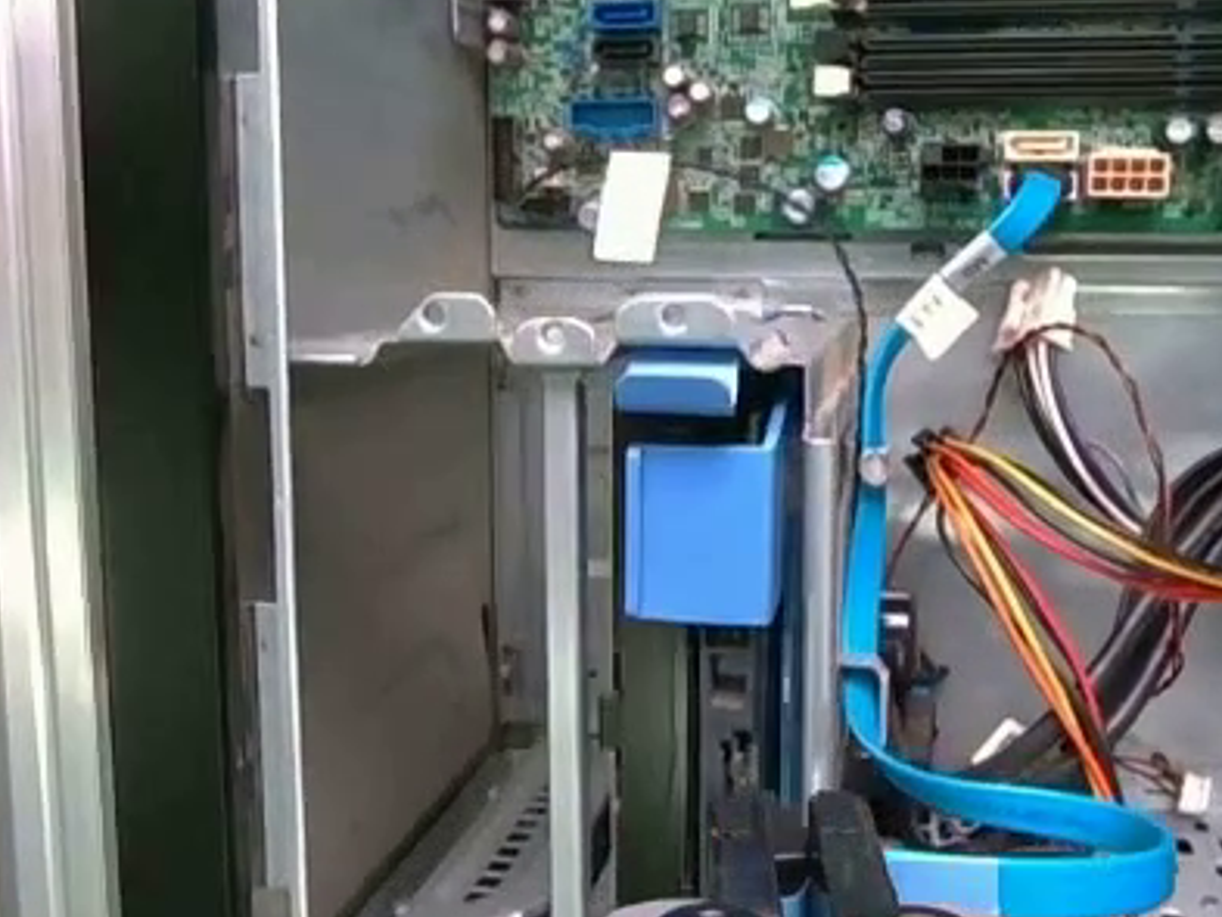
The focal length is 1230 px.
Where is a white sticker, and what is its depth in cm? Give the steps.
Position in the image: (638, 175)
Edges: (622, 262), (641, 155)
Apparent size = √((641 - 622)² + (262 - 155)²) = 109 px
Physical size ≈ 2.4 cm
Distance from the camera = focal length · physical size / apparent size = 1230 · 2.4 / 109 = 27.1 cm
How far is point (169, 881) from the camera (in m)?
0.180
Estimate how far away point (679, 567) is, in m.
0.179
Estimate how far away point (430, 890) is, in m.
0.244
